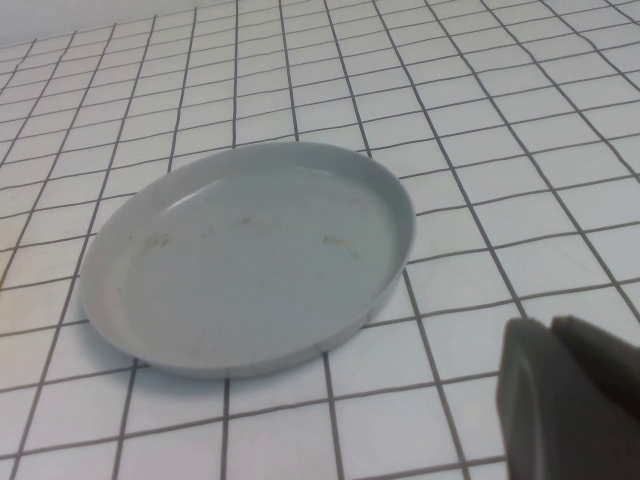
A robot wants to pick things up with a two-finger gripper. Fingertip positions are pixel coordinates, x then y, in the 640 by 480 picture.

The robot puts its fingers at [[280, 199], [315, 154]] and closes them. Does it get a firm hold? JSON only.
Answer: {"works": true}

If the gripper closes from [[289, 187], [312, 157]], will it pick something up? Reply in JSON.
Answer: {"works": true}

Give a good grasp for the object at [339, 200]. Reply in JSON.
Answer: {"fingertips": [[84, 246], [172, 253]]}

